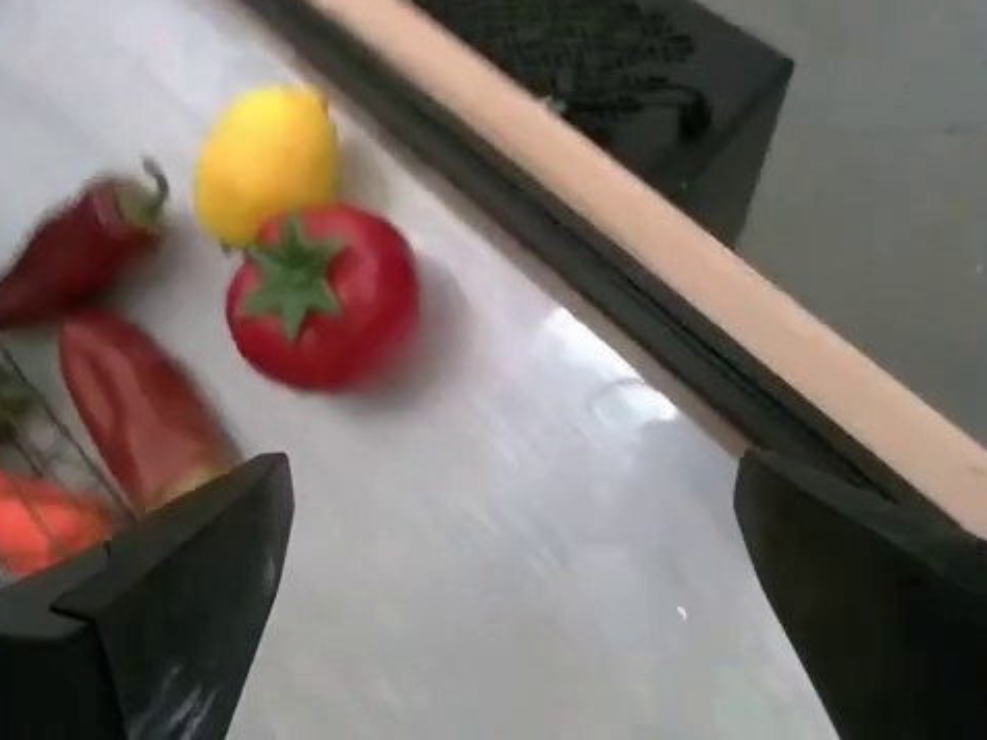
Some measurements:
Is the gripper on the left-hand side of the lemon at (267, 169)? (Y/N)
N

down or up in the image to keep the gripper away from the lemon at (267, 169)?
down

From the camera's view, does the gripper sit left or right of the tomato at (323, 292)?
right

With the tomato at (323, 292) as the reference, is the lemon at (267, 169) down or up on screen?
up

